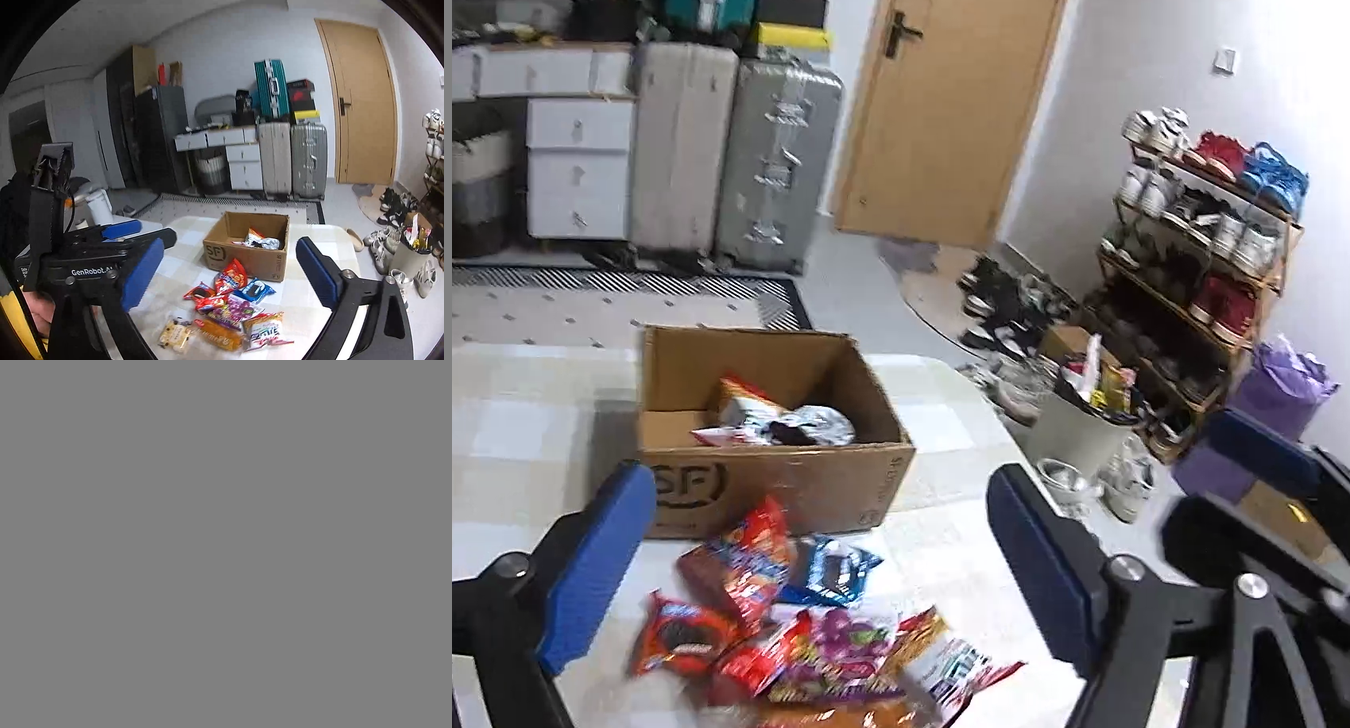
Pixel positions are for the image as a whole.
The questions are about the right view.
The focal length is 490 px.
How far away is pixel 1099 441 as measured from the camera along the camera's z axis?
1.270 metres

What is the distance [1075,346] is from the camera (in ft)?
5.928

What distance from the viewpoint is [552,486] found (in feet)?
1.258

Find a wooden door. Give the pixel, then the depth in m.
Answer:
(963,52), 2.156 m

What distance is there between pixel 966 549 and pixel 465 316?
65.27 inches

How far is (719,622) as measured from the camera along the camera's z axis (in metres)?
0.327

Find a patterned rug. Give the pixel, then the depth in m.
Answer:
[517,313], 1.251 m

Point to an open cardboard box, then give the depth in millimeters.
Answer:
(772, 480), 382 millimeters

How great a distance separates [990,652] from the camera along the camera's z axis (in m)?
0.400

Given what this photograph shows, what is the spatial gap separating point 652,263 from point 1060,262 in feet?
6.671

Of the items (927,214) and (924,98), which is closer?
(924,98)

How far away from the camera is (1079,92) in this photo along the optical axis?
2286mm

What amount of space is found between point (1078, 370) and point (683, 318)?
50.85 inches

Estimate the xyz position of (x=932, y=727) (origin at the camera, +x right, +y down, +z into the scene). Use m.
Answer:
(0.037, 0.280, 0.301)

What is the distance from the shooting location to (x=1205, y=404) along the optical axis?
1.574 metres

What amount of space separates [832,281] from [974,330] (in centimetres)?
64.1

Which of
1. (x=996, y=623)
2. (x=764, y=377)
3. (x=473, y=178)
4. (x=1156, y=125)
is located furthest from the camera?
(x=1156, y=125)

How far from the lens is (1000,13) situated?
2.077 m

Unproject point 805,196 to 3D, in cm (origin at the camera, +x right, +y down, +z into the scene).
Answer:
(-36.5, -66.2, 181.3)

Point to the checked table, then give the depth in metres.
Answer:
[477,440], 0.376 metres

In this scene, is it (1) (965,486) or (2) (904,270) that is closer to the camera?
(1) (965,486)

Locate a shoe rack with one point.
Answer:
[1201,249]
